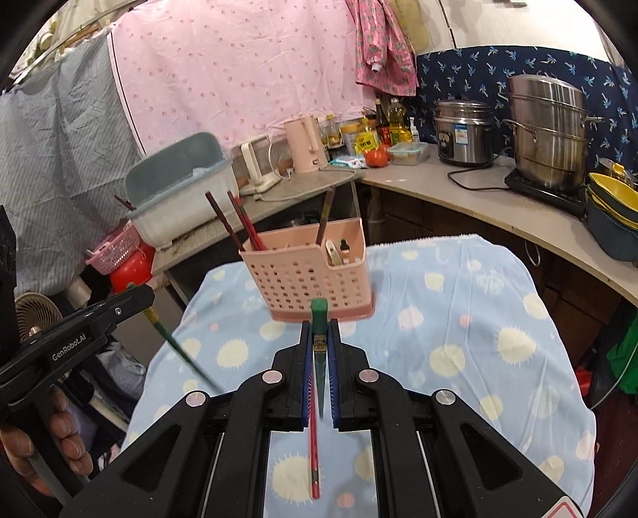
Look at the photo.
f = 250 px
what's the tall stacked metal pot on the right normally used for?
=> It's normally used for steaming food.
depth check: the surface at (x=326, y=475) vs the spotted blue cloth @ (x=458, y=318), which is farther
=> the spotted blue cloth @ (x=458, y=318)
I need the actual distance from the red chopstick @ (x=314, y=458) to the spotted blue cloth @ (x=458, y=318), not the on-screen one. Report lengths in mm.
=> 276 millimeters
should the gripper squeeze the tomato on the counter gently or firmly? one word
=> gently
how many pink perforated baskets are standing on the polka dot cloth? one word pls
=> one
